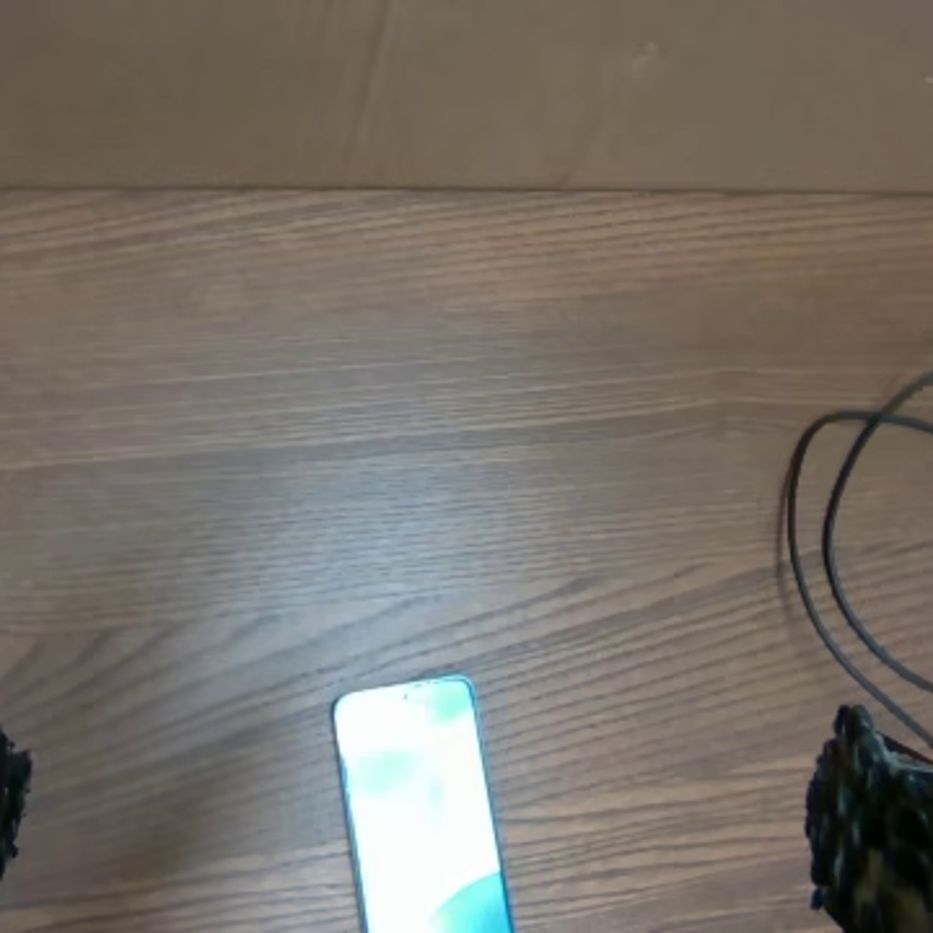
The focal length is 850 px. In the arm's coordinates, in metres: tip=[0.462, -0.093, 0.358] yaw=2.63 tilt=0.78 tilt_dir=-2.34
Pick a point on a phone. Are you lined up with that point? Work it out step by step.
Phone: at (405, 726)
Spot straight below the gripper: (252, 726)
Gap right in the image ≈ 0.079 m
Gap up in the image ≈ 0.001 m
Image right, in the arm's axes = (cos(yaw), sin(yaw)) = (cos(2.63), sin(2.63)) = (-0.872, 0.490)
Image up, in the arm's axes = (-sin(yaw), cos(yaw)) = (-0.490, -0.872)
Move = gap right × image right + gap up × image up = 0.079 × (-0.872, 0.490) + 0.001 × (-0.490, -0.872) = (-0.069, 0.038) m
Goal = tip + move = (0.462, -0.093) + (-0.069, 0.038) = (0.393, -0.055) m
Distance to move = √((-0.069)² + 0.038²) = 0.079 m
Lined up (within 0.02 m)? 0.079 ≥ 0.02, so no
